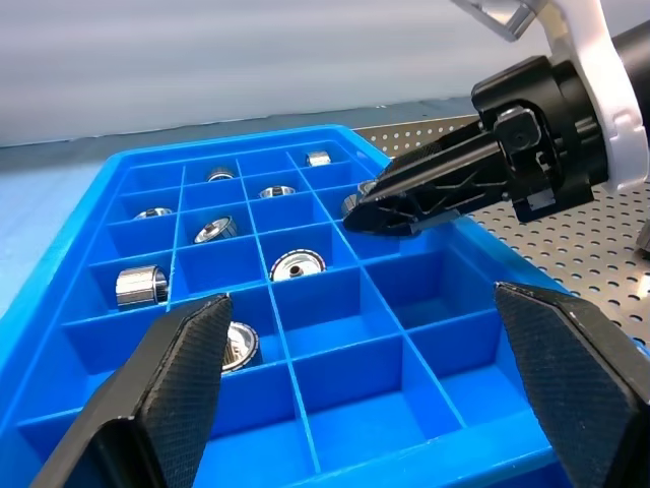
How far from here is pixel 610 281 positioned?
265mm

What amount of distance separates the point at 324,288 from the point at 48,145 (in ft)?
1.880

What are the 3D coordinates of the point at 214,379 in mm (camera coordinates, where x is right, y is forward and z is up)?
(-25, 90, -30)

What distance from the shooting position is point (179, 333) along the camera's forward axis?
0.077 meters

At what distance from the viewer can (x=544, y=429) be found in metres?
0.083

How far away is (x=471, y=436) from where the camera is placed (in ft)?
0.374

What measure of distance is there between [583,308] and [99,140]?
66.6 cm

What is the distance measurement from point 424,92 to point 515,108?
1.911 feet

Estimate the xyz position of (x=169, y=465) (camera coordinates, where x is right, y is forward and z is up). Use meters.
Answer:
(-0.026, 0.066, -0.037)

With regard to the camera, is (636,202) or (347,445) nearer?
(347,445)

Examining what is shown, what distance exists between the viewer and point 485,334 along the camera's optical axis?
186 mm

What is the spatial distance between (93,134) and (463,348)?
633 mm

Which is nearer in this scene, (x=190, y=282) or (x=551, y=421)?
(x=551, y=421)

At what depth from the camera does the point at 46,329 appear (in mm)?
174

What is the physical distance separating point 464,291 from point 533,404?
0.129 m

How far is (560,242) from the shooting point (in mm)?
304

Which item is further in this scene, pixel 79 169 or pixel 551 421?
pixel 79 169

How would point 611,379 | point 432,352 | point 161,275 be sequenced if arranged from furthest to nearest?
point 161,275 > point 432,352 > point 611,379

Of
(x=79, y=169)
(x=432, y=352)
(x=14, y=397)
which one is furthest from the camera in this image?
(x=79, y=169)

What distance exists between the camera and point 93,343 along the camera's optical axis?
7.55 inches

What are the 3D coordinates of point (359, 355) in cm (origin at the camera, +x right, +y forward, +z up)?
(1.4, 17.1, -4.6)

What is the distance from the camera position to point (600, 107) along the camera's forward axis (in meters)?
0.135
